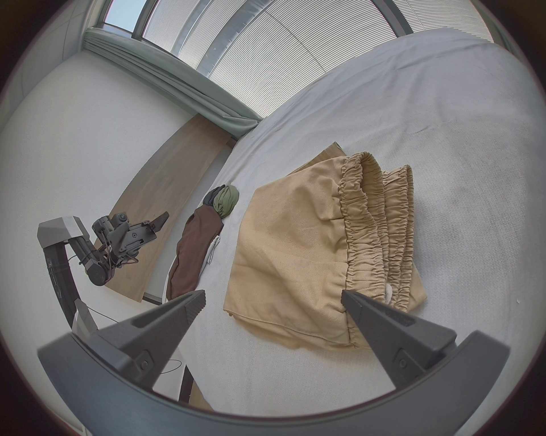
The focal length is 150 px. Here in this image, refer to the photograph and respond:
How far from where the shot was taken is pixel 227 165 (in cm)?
92.4

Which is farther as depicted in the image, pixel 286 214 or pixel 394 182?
pixel 286 214

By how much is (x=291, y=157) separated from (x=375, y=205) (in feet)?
0.89

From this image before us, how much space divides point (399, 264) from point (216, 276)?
0.34 m

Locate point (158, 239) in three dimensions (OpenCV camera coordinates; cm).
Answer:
(-68.9, 12.9, 75.4)

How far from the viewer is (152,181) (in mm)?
785

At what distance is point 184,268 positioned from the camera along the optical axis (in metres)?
0.43

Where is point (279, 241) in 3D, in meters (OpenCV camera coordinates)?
(0.010, 0.031, 0.197)

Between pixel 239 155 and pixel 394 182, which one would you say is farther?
pixel 239 155

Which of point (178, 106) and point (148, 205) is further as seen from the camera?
point (178, 106)

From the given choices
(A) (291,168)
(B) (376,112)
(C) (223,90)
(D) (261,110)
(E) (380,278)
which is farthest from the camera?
(D) (261,110)

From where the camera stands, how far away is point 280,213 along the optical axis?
0.686ft

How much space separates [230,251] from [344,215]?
26.9 cm

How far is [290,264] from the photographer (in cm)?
14.3

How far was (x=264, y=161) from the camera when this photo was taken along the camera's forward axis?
18.17 inches

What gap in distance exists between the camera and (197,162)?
1.02 metres

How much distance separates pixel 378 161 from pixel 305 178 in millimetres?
101

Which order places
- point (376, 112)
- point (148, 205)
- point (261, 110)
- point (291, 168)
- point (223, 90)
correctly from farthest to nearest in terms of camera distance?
point (261, 110) → point (223, 90) → point (148, 205) → point (291, 168) → point (376, 112)

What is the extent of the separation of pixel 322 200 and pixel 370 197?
5.5cm

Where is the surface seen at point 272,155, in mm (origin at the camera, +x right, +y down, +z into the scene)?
(-1, -198, 443)

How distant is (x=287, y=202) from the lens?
20.3 centimetres

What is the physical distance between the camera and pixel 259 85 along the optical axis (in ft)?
2.93
